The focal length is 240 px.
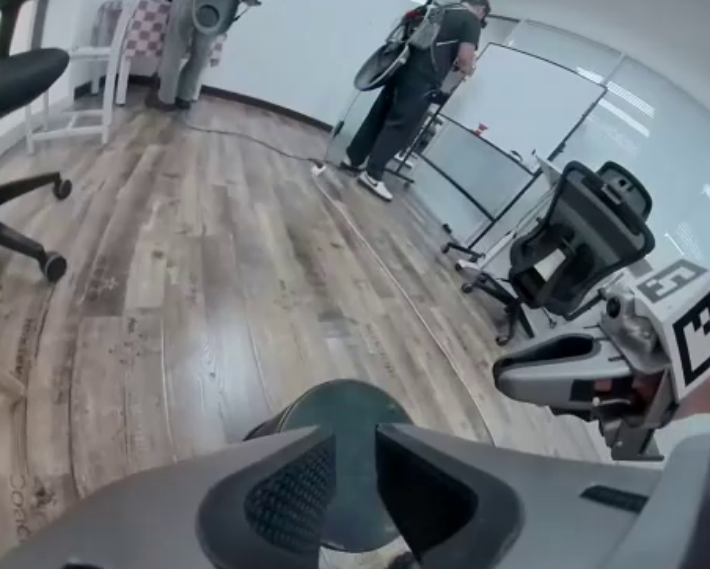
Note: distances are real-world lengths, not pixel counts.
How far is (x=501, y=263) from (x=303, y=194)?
145.5cm

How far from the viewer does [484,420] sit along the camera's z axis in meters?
0.73

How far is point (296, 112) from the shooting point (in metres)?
2.51

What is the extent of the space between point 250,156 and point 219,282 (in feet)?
3.39

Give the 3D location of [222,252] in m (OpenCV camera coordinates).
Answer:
(-0.403, -0.105, 0.675)

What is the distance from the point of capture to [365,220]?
4.466ft

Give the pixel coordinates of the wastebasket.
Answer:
(336,414)

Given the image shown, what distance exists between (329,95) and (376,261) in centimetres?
260.8

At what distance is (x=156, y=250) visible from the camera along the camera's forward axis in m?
0.56

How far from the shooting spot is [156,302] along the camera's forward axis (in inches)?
18.32

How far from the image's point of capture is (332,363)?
601 millimetres

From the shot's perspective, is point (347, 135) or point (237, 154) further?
point (347, 135)

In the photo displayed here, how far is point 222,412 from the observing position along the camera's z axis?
1.279 feet

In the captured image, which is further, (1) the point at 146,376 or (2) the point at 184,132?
(2) the point at 184,132

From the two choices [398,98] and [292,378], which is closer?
[292,378]

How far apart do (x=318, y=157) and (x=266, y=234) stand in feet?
4.18

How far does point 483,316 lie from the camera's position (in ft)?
4.35

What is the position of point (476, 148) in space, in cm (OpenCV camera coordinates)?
(105.1, -121.1, 184.4)
